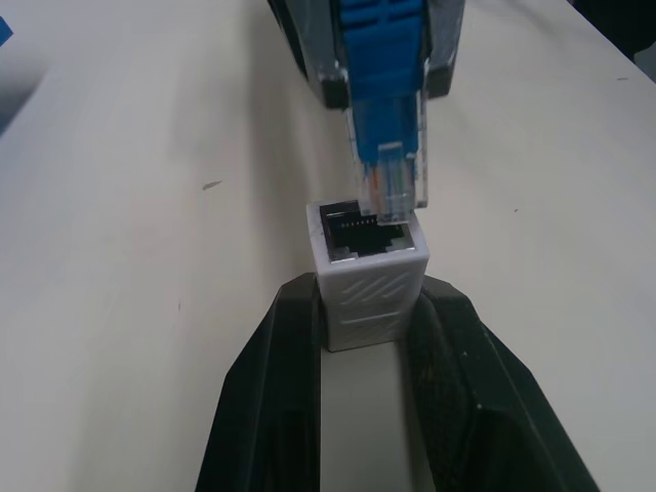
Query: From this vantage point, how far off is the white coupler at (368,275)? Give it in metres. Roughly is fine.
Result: 0.07 m
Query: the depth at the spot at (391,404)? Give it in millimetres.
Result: 89 mm
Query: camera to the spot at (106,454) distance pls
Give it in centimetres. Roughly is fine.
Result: 9 cm
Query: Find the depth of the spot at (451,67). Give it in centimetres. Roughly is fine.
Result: 6 cm
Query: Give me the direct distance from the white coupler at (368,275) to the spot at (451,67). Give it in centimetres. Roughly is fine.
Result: 4 cm
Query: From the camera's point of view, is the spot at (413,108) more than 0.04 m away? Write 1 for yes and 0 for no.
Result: 1
